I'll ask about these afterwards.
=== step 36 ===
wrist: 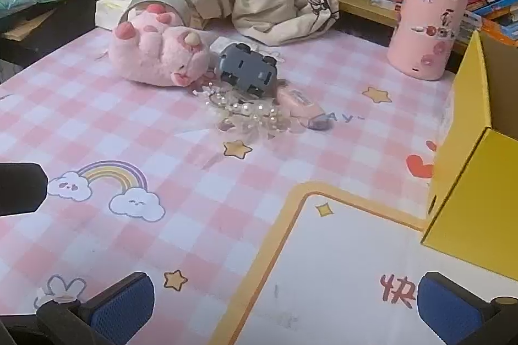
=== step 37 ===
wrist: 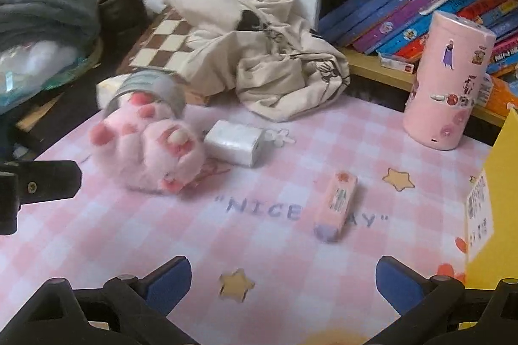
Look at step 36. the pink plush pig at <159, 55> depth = 38.3 centimetres
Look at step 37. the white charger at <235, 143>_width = 5.6 centimetres
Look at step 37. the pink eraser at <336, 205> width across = 2.5 centimetres
